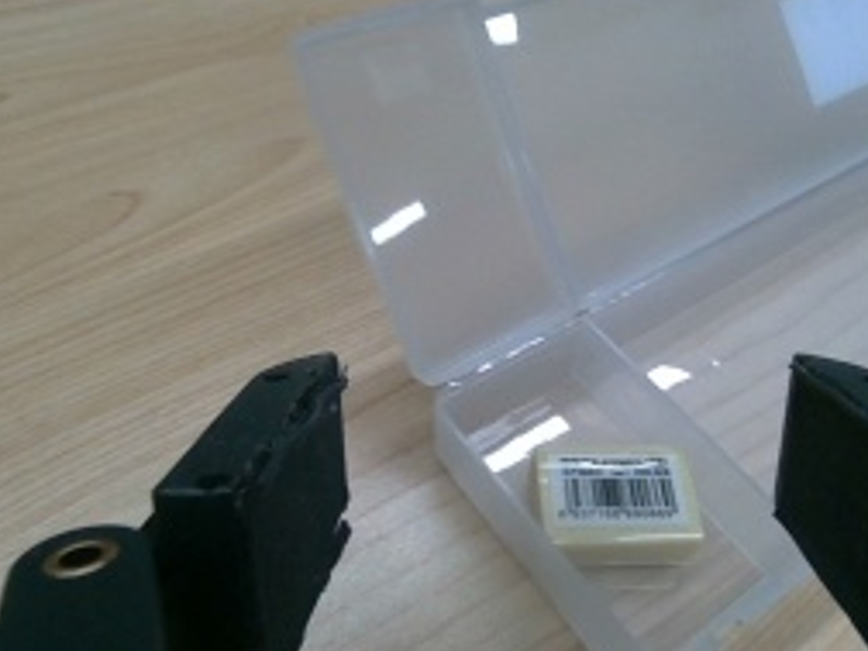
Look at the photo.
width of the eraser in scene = 0.032m
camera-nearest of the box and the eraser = the eraser
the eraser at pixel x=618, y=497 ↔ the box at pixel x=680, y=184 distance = 0.084m
